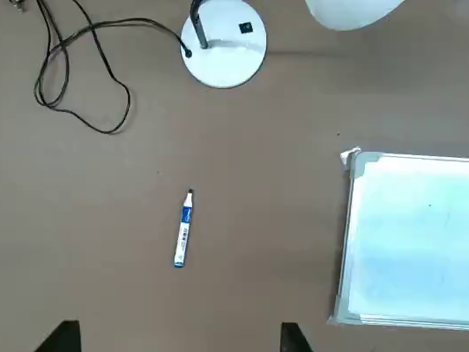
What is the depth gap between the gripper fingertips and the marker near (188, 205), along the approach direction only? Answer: 43.2 cm
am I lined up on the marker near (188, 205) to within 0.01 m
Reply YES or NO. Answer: NO
